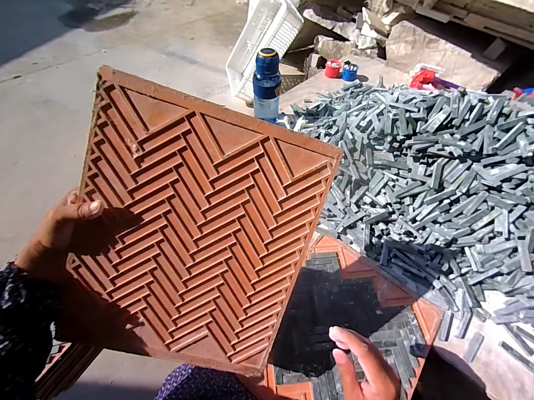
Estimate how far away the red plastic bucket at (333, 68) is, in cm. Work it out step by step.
Opposite edges: (332, 59), (332, 78)
Real size ≈ 8.3 cm
Apparent size = 78 - 59 = 19 px
Focal length ≈ 230 px
Depth = focal length × real size / apparent size = 230 × 8.3 / 19 = 100.5 cm
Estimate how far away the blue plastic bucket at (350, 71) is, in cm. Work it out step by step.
Opposite edges: (349, 62), (349, 81)
Real size ≈ 8.4 cm
Apparent size = 81 - 62 = 19 px
Depth = focal length × real size / apparent size = 230 × 8.4 / 19 = 101.7 cm
